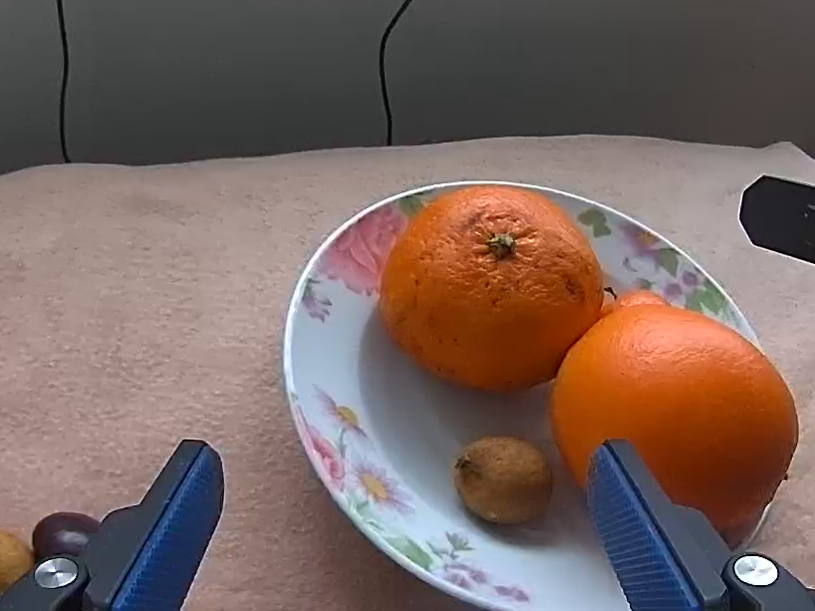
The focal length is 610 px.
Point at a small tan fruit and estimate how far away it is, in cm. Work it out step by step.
Location: (503, 479)
Edges: (451, 481), (554, 481)
Span in the image = 554 - 451 = 103 px
Actual span: about 3.0 cm
Distance from the camera = focal length * actual span / span in the image = 610 * 3.0 / 103 = 17.8 cm
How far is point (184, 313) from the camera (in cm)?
22.2
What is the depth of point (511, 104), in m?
0.49
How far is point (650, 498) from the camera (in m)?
0.09
